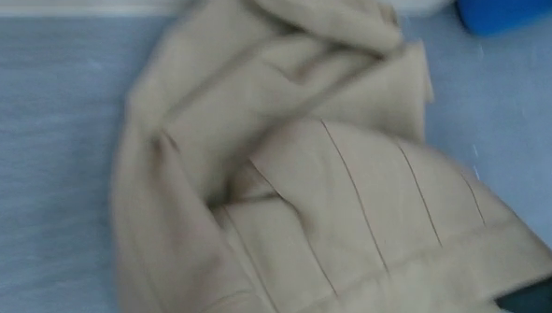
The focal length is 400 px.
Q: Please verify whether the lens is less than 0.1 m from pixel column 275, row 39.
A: No.
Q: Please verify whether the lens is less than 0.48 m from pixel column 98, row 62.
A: Yes.
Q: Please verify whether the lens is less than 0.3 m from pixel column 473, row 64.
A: No.
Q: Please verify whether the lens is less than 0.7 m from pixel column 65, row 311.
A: Yes.
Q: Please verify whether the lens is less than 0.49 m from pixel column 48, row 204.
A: Yes.
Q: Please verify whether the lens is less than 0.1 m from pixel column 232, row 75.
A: No.
